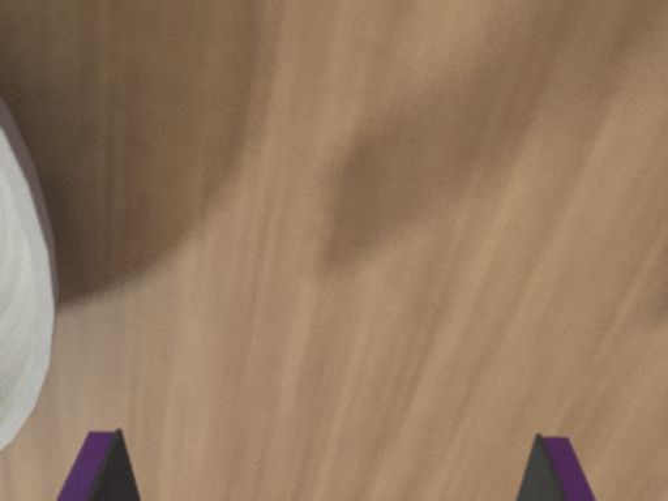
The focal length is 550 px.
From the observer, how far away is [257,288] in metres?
0.127

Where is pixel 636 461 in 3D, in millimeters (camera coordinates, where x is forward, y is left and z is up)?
(139, -76, -53)

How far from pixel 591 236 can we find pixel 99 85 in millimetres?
104

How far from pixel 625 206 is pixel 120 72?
0.340 feet

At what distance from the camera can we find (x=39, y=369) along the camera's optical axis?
0.328 ft

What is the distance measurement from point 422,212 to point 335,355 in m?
0.042

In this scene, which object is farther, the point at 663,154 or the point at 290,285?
the point at 290,285

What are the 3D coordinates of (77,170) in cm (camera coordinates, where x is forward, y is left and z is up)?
(11.9, 5.5, 1.7)

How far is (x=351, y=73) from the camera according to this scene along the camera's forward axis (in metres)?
0.105

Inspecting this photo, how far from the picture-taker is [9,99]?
113 mm

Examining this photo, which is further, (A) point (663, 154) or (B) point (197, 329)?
(B) point (197, 329)

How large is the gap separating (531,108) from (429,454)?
90mm

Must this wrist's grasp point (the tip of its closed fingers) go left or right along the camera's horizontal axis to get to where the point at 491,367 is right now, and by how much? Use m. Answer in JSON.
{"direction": "right", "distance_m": 0.038}

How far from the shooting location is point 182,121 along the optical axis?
0.367ft

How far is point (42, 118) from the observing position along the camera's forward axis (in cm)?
11.4

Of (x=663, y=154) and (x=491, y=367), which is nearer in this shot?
(x=663, y=154)

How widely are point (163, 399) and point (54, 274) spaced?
6.0 centimetres

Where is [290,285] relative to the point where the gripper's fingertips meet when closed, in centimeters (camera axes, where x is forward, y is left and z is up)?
(2.2, 0.9, 3.3)

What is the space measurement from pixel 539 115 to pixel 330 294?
5.7 cm

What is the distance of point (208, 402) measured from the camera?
14.3 cm

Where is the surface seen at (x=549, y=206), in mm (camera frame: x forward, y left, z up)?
(112, -44, 9)

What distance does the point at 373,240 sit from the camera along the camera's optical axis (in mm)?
119

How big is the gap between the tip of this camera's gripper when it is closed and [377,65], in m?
0.076

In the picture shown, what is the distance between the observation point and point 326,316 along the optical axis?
12.9cm
